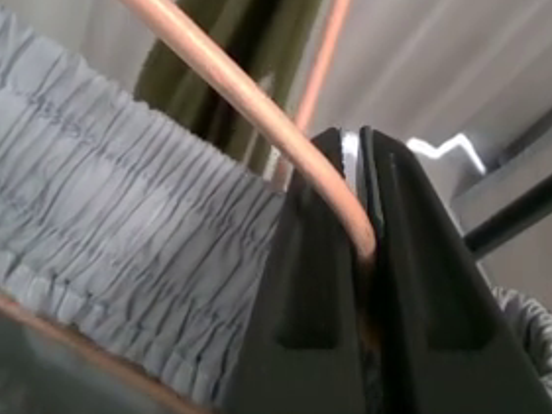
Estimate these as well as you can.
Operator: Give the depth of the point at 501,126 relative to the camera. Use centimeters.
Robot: roughly 157 cm
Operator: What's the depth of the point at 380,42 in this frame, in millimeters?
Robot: roughly 1139 mm
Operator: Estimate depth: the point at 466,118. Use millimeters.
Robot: roughly 1505 mm
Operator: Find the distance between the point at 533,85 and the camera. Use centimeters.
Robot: roughly 144 cm
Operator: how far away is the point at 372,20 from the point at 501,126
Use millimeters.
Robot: roughly 650 mm
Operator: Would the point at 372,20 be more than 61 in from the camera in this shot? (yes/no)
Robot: no
